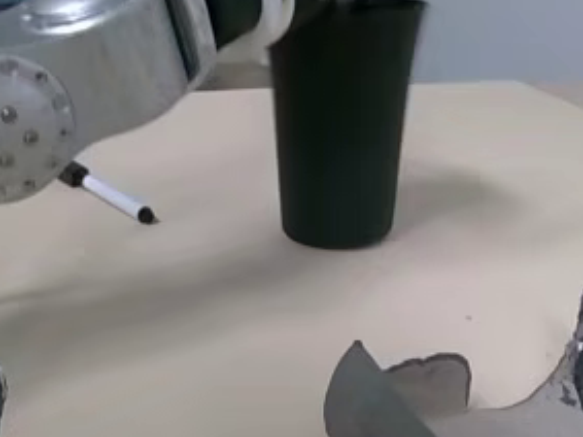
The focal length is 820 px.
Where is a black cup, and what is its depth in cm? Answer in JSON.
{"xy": [343, 163], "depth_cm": 39.3}
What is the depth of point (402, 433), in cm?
23.1
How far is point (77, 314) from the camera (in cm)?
35.7
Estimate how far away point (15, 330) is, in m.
0.34
